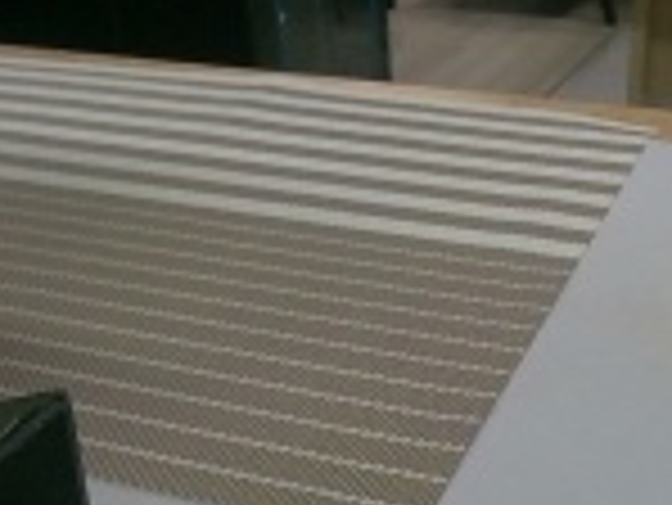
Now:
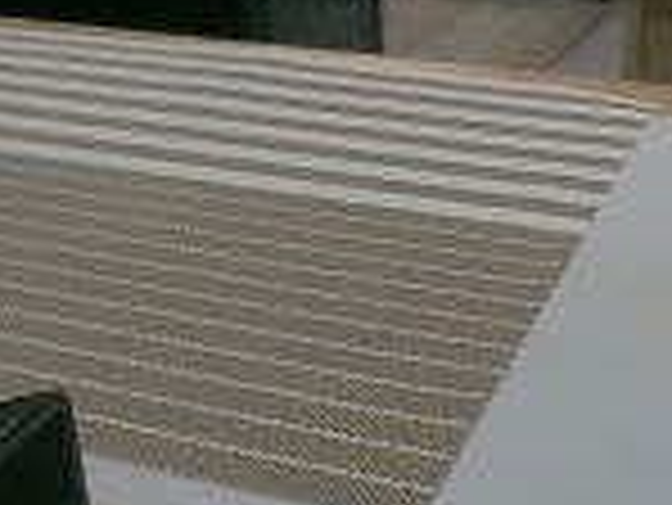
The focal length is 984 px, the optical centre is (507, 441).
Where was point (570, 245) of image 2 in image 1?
[567, 270]
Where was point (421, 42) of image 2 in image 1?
[428, 68]
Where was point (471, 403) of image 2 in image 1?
[465, 426]
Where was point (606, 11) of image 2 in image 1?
[611, 35]
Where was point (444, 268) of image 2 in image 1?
[442, 292]
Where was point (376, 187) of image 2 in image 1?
[377, 212]
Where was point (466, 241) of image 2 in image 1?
[465, 266]
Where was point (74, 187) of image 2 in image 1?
[80, 214]
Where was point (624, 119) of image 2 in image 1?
[623, 144]
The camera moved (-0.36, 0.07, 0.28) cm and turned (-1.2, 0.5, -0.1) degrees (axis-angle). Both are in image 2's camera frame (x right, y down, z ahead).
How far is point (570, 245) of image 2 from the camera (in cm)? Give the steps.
Match in image 1: (567, 270)
Lens distortion: small
With the camera's turn undone = (567, 270) rotated by (1.2, -0.5, 0.1) degrees = (559, 249)
Shift in x = 559 - 570 = -11 px
Pixels from centre = 559 - 507 = 52 px
Depth = (focal length * move right - pixels from centre * move ahead) / shift = (984 * (-0.36) - 52 * 0.28) / (-11) = (-354.24 - 14.56) / (-11) = -368.8 / (-11) = 33.5 cm
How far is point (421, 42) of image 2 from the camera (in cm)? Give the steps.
Match in image 1: (428, 68)
Lens distortion: small
With the camera's turn undone = (428, 68) rotated by (1.2, -0.5, 0.1) degrees = (419, 44)
Shift in x = 419 - 421 = -2 px, too small to triangulate
Depth: about 277.5 cm
